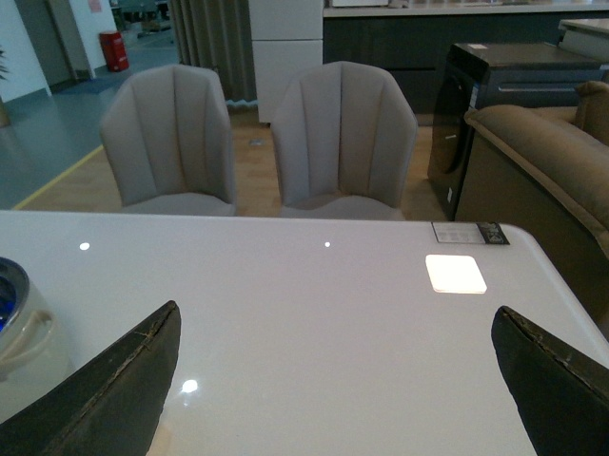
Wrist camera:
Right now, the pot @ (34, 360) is 40.5 cm from the gripper tips.
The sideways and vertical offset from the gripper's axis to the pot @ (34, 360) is 27.9 cm left and 22.9 cm down.
